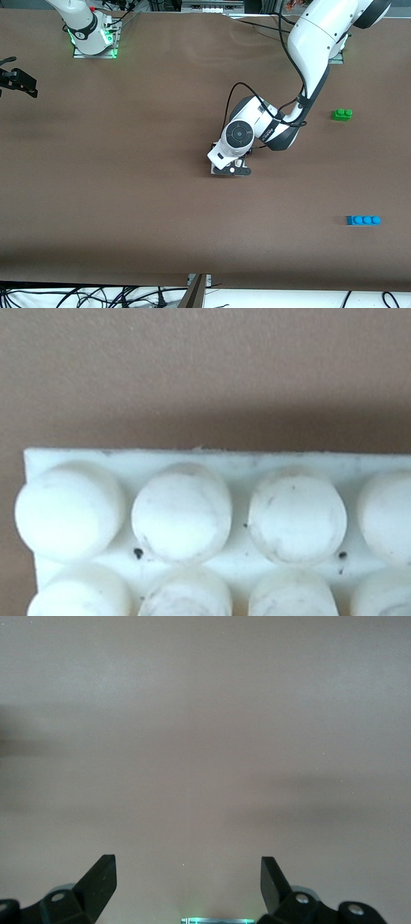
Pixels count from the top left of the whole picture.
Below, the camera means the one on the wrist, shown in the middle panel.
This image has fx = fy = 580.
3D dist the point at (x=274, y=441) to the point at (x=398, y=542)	5.0 centimetres
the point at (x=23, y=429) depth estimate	18.5 centimetres
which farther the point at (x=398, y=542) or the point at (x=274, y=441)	the point at (x=274, y=441)
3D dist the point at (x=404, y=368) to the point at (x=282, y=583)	7.3 centimetres
